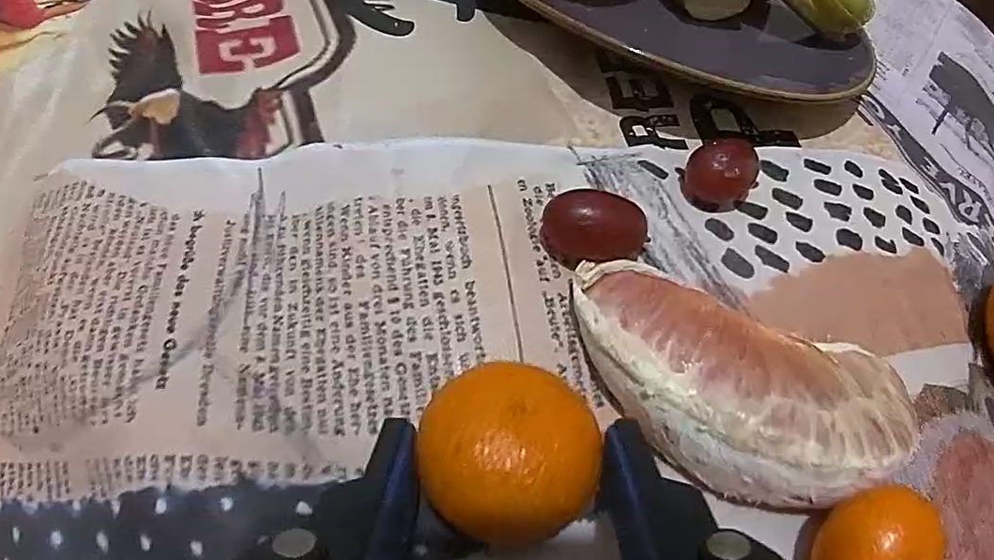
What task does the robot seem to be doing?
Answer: Picking up fruit
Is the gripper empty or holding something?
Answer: The gripper has a round orange fruit between its jaws.
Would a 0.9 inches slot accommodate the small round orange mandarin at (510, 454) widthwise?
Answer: No.
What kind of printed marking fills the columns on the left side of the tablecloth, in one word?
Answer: Text
